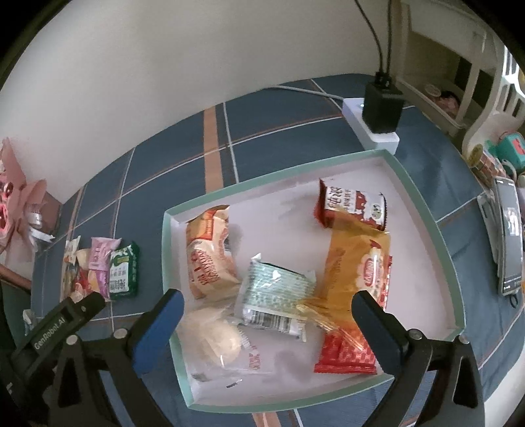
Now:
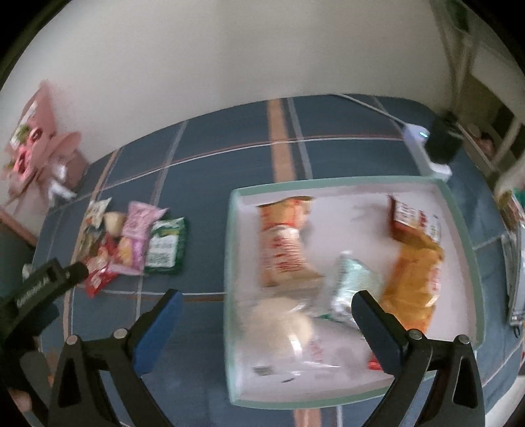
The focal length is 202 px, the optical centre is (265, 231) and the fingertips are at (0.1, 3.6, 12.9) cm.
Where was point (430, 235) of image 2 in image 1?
[372, 217]
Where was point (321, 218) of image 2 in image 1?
[248, 221]
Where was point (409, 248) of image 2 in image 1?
[343, 237]
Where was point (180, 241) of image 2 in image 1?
[131, 267]
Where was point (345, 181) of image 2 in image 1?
[269, 177]
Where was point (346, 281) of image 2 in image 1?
[254, 288]
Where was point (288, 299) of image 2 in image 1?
[211, 309]
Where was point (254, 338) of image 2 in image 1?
[188, 348]
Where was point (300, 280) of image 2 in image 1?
[223, 289]
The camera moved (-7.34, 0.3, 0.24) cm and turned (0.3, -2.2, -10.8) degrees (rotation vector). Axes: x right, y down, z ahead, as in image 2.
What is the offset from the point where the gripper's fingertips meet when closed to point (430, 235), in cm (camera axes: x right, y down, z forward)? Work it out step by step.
Same point in image 1: (372, 217)
Lens distortion: too large to triangulate
Depth by eye ~ 16.9 cm
Right of the camera ~ 18.4 cm
Down from the camera ~ 0.5 cm
From the fingertips = (right, down, depth) - fingertips = (18.4, 0.5, 16.9) - (0.1, 3.6, 12.9) = (18.3, -3.1, 4.0) cm
Between the fingers? no
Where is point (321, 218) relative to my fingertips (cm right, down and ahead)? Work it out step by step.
Same point in image 1: (248, 221)
Lens distortion: small
With the camera's turn undone = (248, 221) rotated by (-0.3, 2.2, 10.8) degrees = (258, 220)
Shift in x = 258 - 321 = -63 px
Pixels from centre = 258 - 265 = -7 px
Depth = (focal length * move right - pixels from centre * move ahead) / shift = (202 * (-7.34) - (-7) * 0.24) / (-63) = (-1482.68 - (-1.68)) / (-63) = -1481 / (-63) = 23.5 cm
Right of the camera ~ 6.7 cm
Down from the camera ~ -1.5 cm
From the fingertips = (right, down, depth) - fingertips = (6.7, -1.5, 23.5) - (0.1, 3.6, 12.9) = (6.6, -5.1, 10.6) cm
Between the fingers? no
